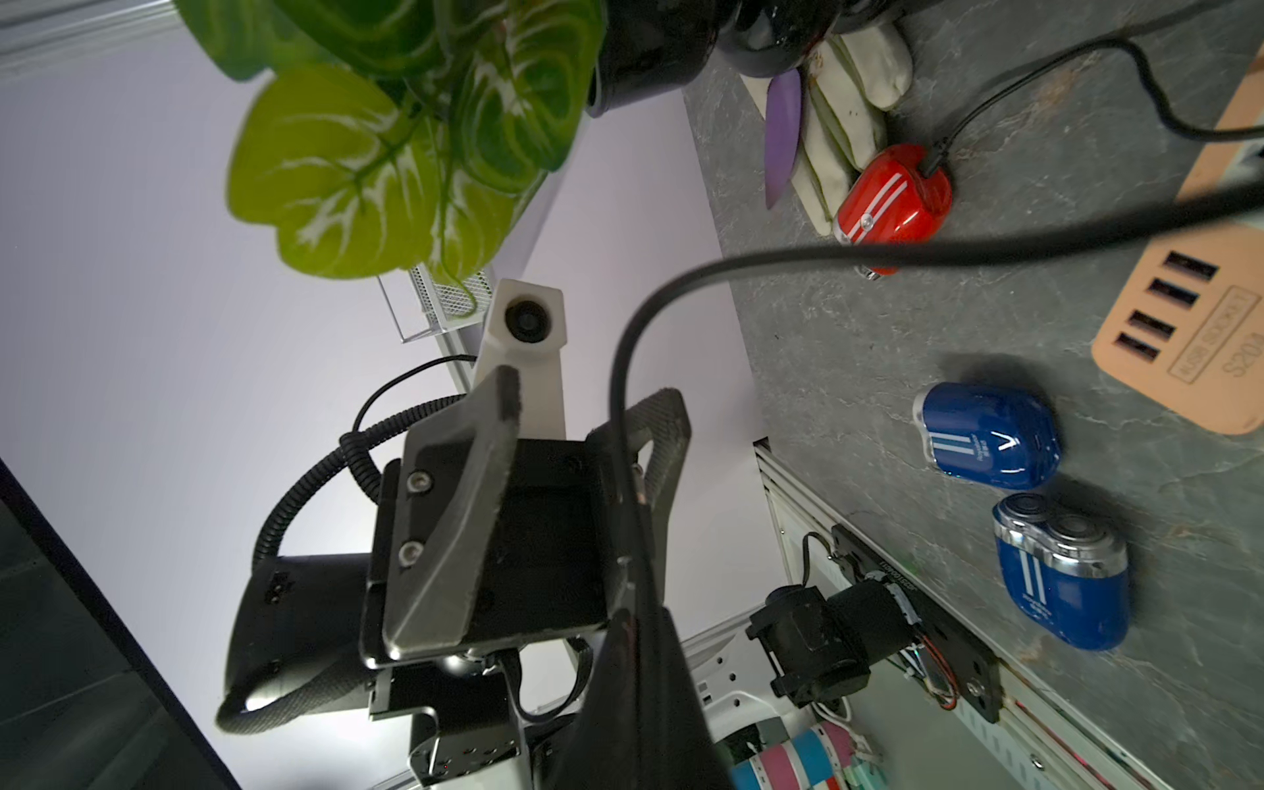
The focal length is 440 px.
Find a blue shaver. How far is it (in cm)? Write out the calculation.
Pixel: (1064, 557)
Edges: (1059, 509), (1063, 640)
Apparent size = √((1063 - 1059)² + (640 - 509)²) = 131 px
Actual size ≈ 6.6 cm
Distance = focal length · actual size / apparent size = 440 · 6.6 / 131 = 22.2 cm
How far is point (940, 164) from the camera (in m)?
0.236
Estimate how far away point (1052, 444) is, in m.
0.229
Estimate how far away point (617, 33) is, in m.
0.163
